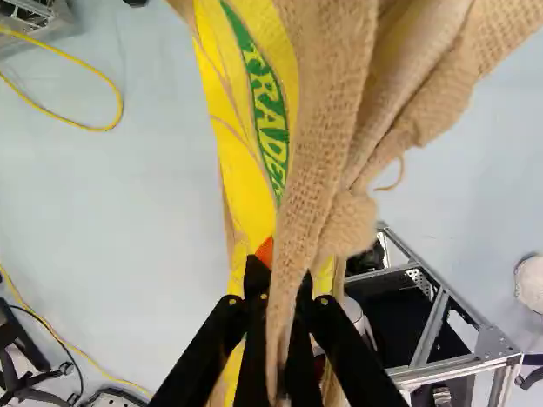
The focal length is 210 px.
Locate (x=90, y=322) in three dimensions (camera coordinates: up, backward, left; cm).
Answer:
(-63.0, -107.4, 95.7)

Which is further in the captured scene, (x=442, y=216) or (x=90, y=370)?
(x=90, y=370)

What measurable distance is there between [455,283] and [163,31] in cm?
145.2

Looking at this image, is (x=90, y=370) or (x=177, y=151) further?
(x=90, y=370)

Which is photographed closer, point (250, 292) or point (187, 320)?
point (250, 292)

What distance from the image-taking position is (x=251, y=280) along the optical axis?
0.445 feet

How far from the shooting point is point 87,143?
30.46 inches

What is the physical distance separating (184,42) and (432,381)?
3.249 feet

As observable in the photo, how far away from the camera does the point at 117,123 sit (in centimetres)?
74.5

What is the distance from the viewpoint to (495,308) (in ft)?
2.95

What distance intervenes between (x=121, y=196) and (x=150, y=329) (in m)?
0.72

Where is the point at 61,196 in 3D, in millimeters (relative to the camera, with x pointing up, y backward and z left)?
(30, -850, 852)

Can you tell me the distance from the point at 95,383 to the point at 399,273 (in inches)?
75.25

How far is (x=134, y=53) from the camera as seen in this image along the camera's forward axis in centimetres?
66.9

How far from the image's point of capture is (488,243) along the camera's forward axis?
2.630 feet

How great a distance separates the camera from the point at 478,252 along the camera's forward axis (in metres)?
0.82

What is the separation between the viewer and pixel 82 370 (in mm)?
1222
